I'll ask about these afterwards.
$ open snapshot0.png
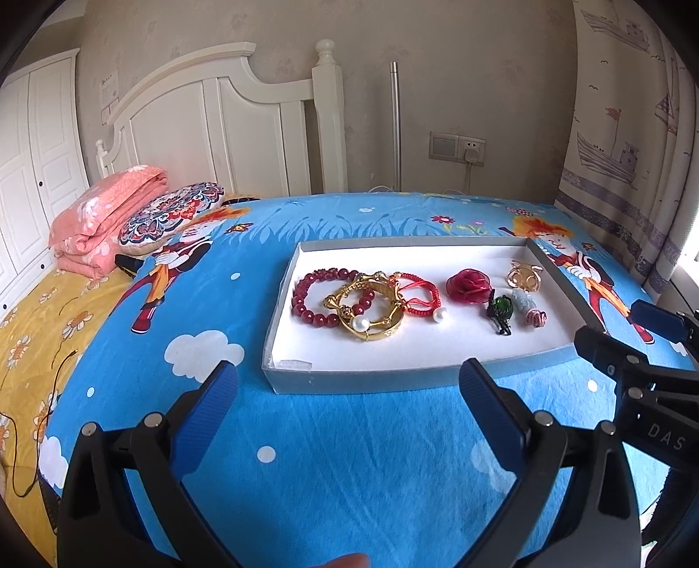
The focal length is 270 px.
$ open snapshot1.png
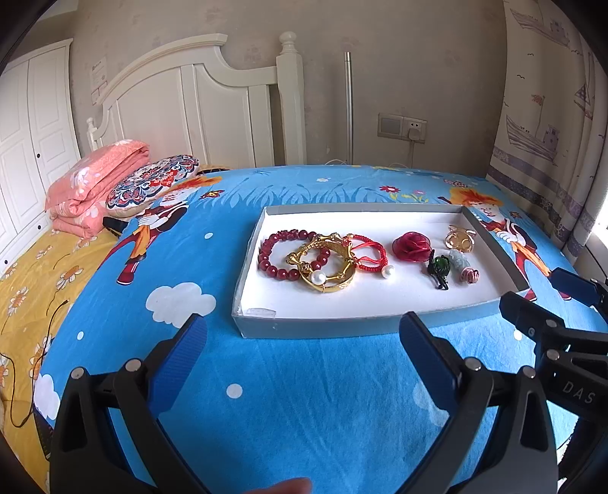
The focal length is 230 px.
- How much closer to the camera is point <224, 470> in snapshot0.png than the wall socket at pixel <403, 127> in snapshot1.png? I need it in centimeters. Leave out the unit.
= 55.2
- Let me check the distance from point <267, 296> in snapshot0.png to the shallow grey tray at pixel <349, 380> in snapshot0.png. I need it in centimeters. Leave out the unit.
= 14.5
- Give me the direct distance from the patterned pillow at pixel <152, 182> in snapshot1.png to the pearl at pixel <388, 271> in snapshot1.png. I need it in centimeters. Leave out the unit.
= 68.3
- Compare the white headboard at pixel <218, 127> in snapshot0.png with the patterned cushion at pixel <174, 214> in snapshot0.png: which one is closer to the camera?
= patterned cushion
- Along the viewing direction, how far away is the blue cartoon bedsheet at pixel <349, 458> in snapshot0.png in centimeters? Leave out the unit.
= 14.4
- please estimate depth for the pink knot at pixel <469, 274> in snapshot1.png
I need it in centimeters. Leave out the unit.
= 19.9
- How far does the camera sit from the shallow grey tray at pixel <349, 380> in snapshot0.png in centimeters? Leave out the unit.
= 16.6
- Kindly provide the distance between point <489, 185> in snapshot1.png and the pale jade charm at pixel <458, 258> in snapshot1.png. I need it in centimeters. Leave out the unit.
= 41.7
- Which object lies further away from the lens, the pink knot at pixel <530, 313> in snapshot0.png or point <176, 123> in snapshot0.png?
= point <176, 123> in snapshot0.png
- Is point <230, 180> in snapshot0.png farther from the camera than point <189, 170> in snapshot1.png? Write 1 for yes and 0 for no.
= 1
